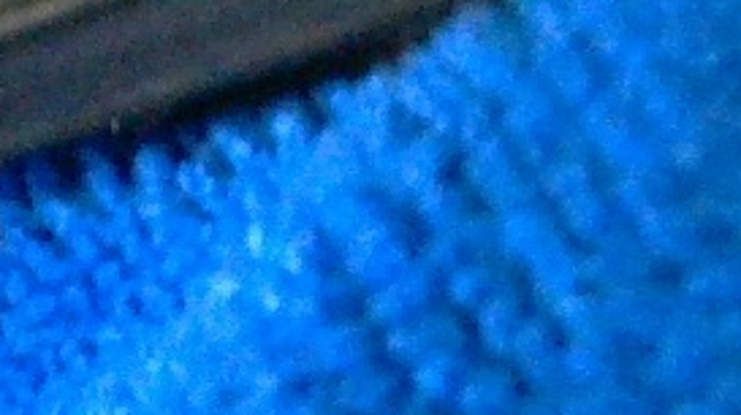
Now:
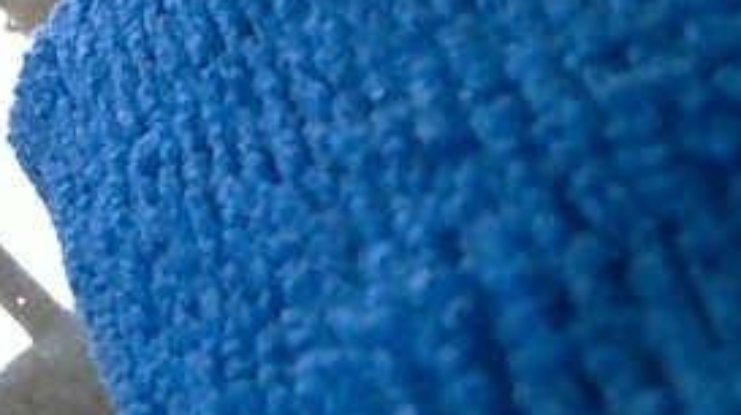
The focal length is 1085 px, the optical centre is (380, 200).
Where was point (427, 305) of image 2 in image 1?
moved
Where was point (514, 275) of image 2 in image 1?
moved
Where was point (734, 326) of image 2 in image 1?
moved
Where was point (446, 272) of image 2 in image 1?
moved
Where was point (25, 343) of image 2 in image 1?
hidden
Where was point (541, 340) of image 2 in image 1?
moved
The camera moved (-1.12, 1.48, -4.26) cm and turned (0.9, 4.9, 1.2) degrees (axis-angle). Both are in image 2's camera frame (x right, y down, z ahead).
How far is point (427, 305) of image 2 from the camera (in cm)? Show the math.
Same point in image 1: it moved, so can't triangulate
Depth ≈ 6.5 cm
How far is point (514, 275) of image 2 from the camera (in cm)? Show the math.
Same point in image 1: it moved, so can't triangulate
Depth ≈ 6.4 cm
